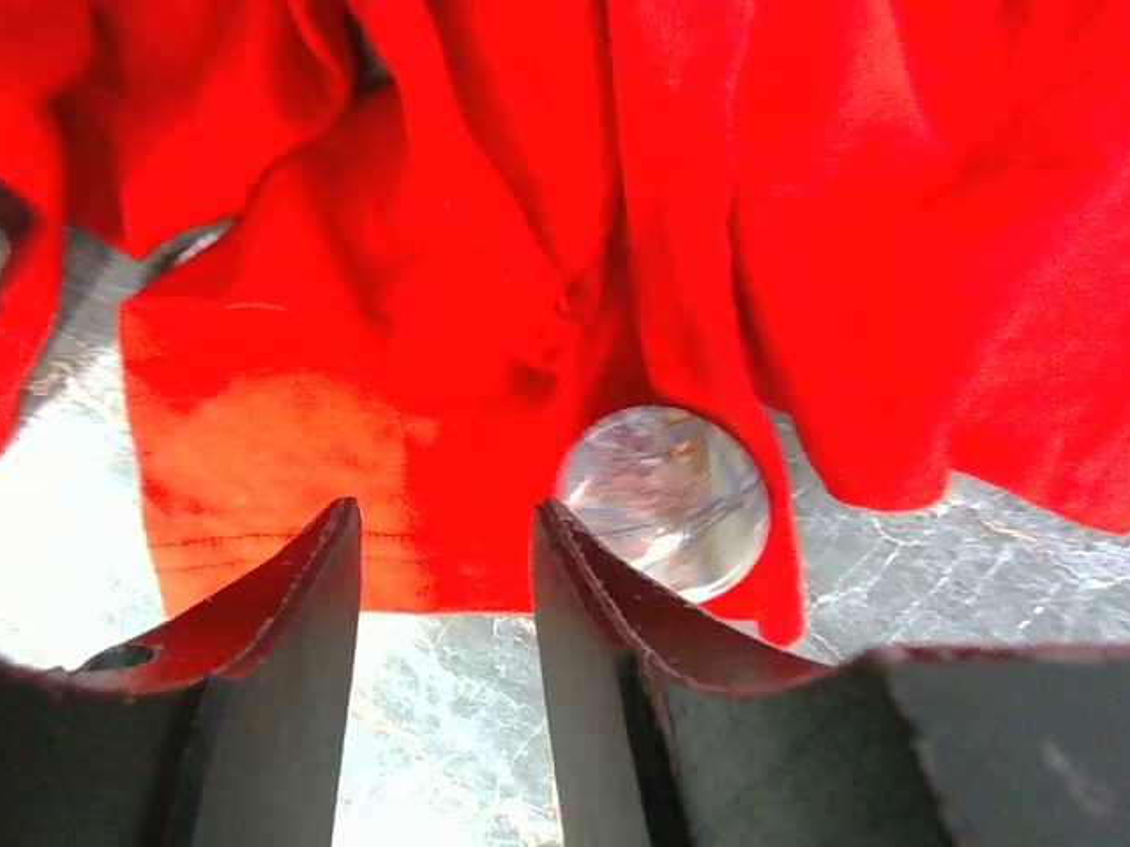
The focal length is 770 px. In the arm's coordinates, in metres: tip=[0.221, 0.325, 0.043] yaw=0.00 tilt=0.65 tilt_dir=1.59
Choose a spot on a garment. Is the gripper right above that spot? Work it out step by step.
Garment: at (834, 210)
Where the gripper would land: (448, 468)
Gap right in the picture ~ 0.065 m
Gap up in the picture ~ 0.057 m
Picture right, in the arm's axes = (cos(yaw), sin(yaw)) = (cos(0.00), sin(0.00)) = (1.000, 0.000)
Picture up, in the arm's axes = (-sin(yaw), cos(yaw)) = (0.000, 1.000)
Move = gap right * picture right + gap up * picture up = 0.065 * (1.000, 0.000) + 0.057 * (0.000, 1.000) = (0.065, 0.057) m
Target = tip + move = (0.221, 0.325) + (0.065, 0.057) = (0.286, 0.382) m
Length of the move = sqrt(0.065**2 + 0.057**2) = 0.086 m
Lined up (within 0.02 m)? 0.086 >= 0.02, so no
